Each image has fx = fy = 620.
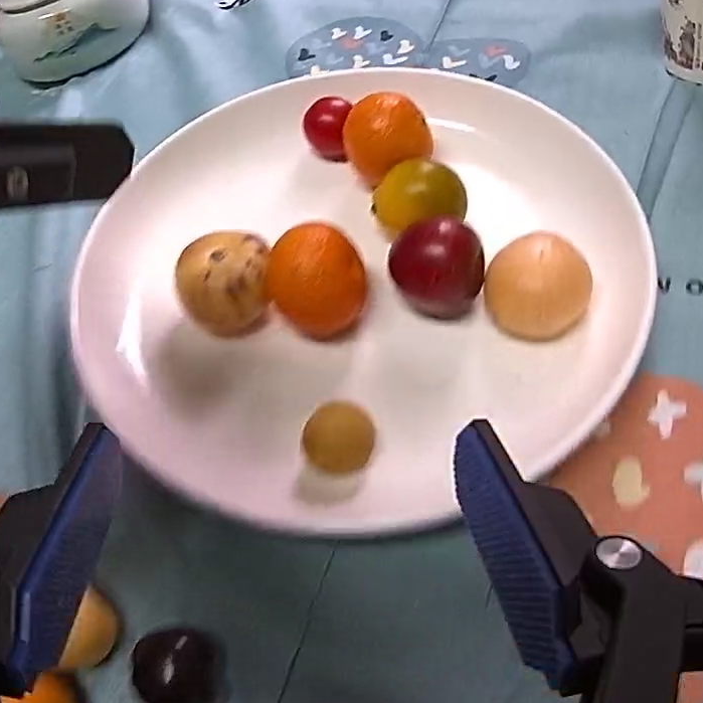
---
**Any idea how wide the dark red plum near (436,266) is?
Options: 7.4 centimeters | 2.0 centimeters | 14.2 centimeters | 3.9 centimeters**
3.9 centimeters

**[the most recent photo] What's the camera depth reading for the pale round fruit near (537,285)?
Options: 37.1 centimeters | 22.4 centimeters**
22.4 centimeters

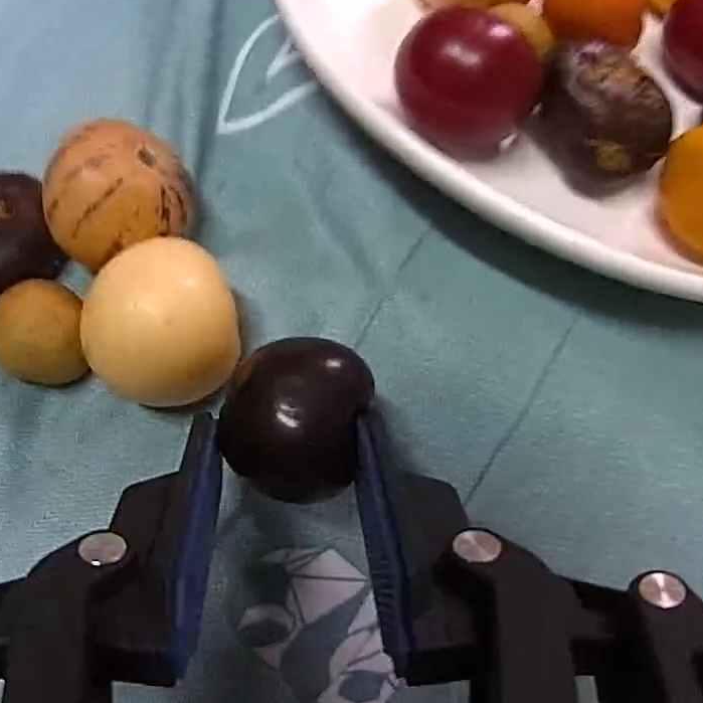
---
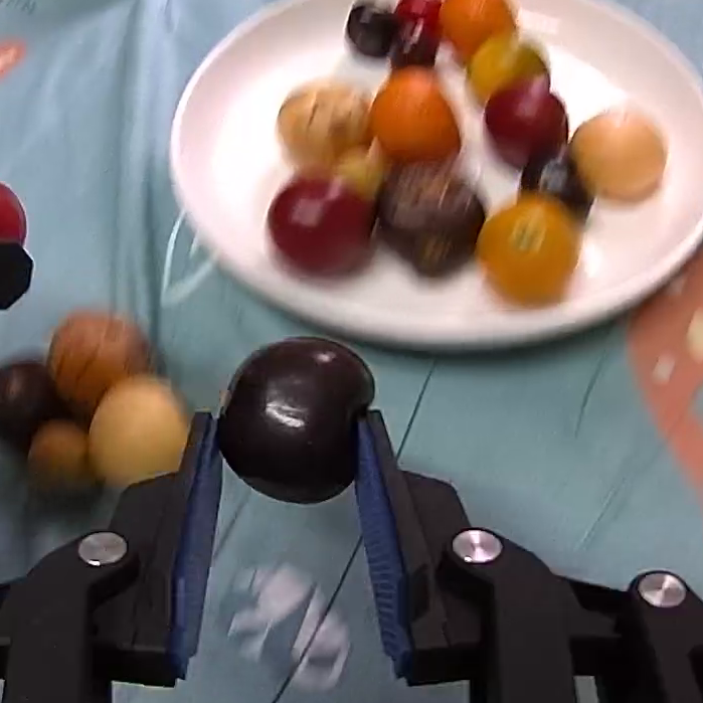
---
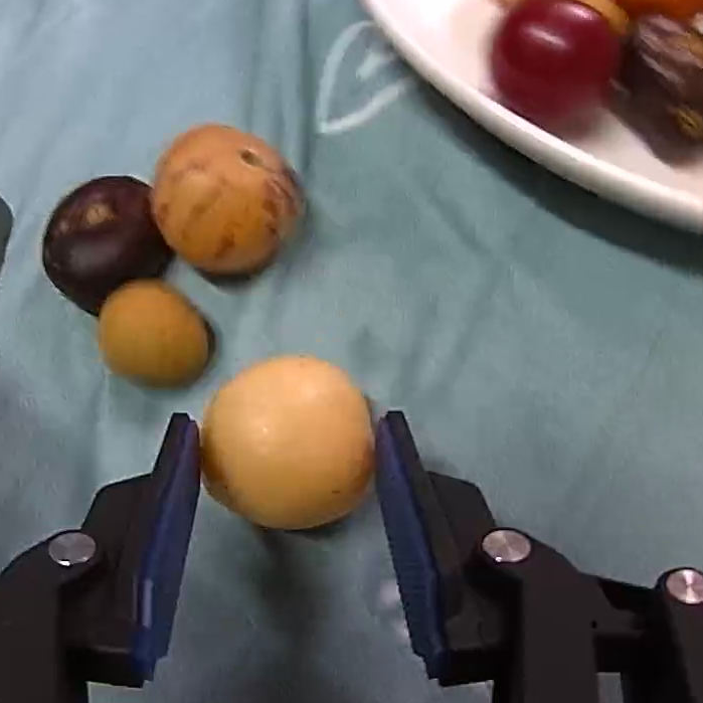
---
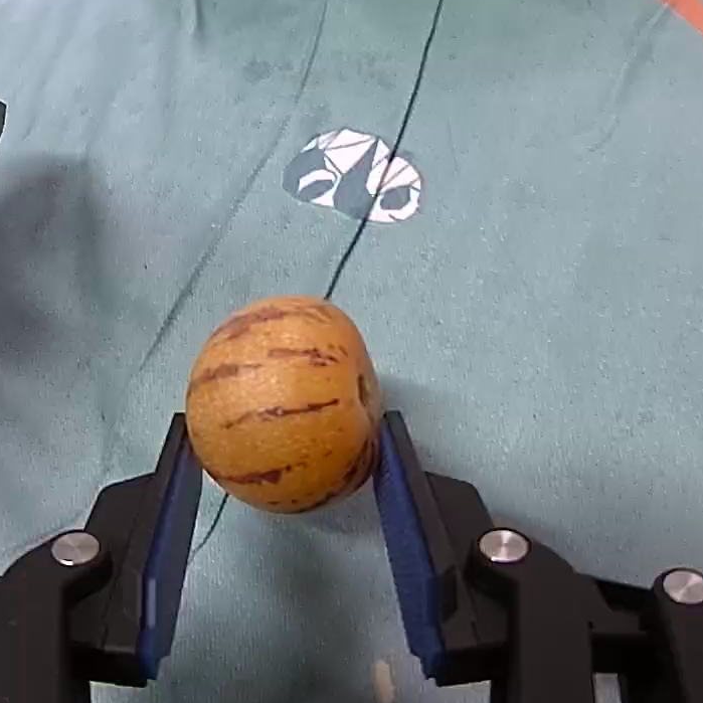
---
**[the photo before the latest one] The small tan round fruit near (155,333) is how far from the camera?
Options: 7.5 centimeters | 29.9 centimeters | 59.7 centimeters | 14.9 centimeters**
14.9 centimeters

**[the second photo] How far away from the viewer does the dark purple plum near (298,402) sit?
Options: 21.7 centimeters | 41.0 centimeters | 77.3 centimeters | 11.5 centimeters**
11.5 centimeters

